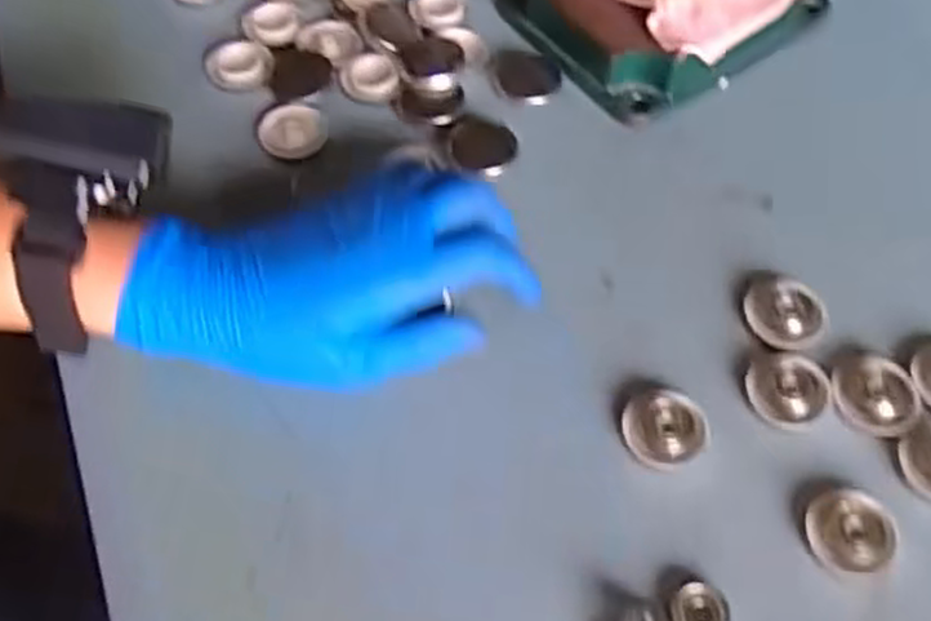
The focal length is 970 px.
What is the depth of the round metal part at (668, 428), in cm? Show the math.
Endpoints: (618, 429), (708, 429)
Actual span ≈ 3.6 cm
Span in pixels = 708 − 618 = 90 px
Depth = focal length × actual span / span in pixels = 970 × 3.6 / 90 = 38.8 cm
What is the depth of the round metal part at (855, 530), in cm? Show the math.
Endpoints: (801, 530), (896, 530)
Actual span ≈ 3.6 cm
Span in pixels = 896 − 801 = 95 px
Depth = focal length × actual span / span in pixels = 970 × 3.6 / 95 = 36.8 cm
